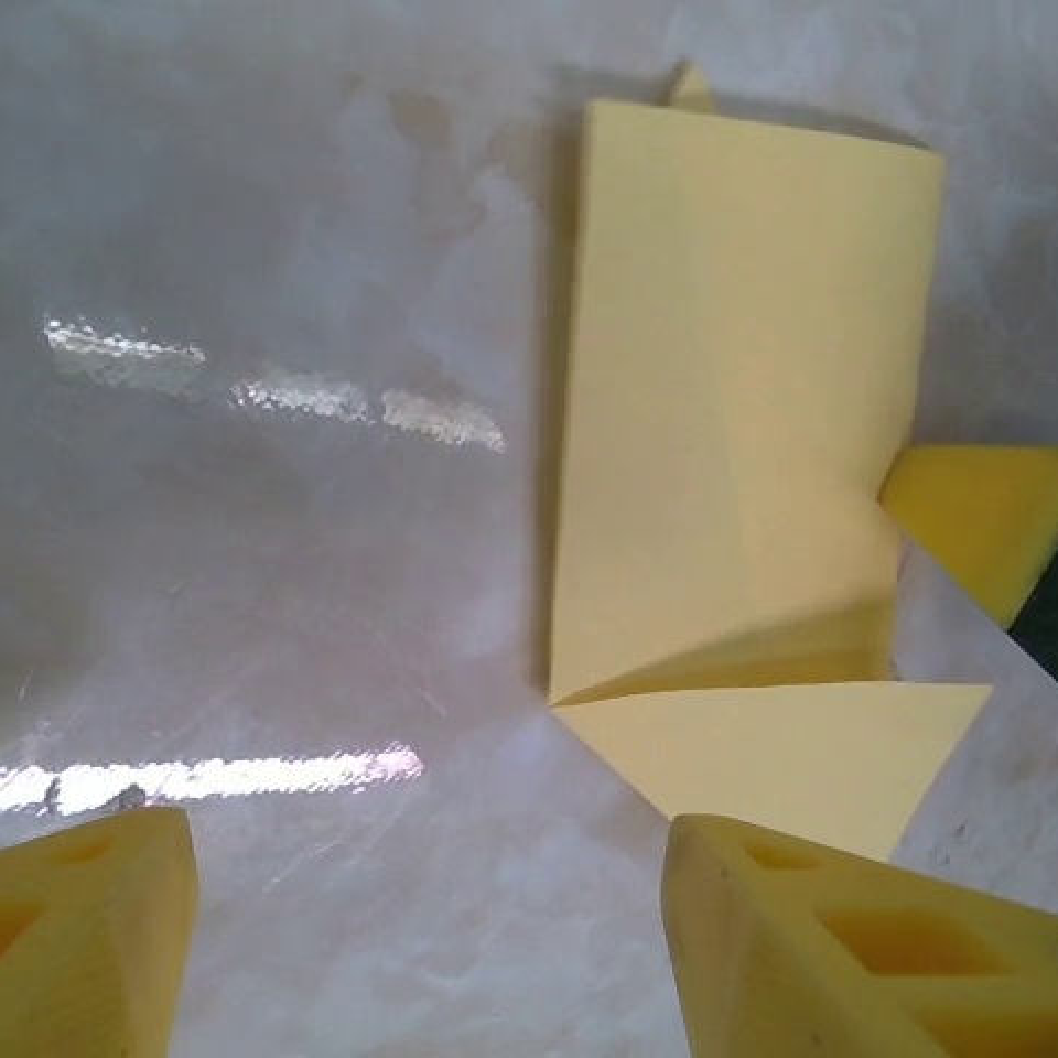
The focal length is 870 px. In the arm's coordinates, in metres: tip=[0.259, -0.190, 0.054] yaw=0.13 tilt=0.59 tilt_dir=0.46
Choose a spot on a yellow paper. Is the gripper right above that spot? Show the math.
Yellow paper: pixel (754, 265)
Going straight down, the gripper lands at: (273, 699)
Gap right in the picture ≈ 0.091 m
Gap up in the picture ≈ 0.064 m
Picture right, in the arm's axes = (cos(yaw), sin(yaw)) = (cos(0.13), sin(0.13)) = (0.992, 0.130)
Picture up, in the arm's axes = (-sin(yaw), cos(yaw)) = (-0.130, 0.992)
Move = gap right × picture right + gap up × picture up = 0.091 × (0.992, 0.130) + 0.064 × (-0.130, 0.992) = (0.082, 0.075) m
Goal = tip + move = (0.259, -0.190) + (0.082, 0.075) = (0.341, -0.115) m
Length of the move = √(0.082² + 0.075²) = 0.111 m
Lined up (within 0.02 m)? 0.111 ≥ 0.02, so no
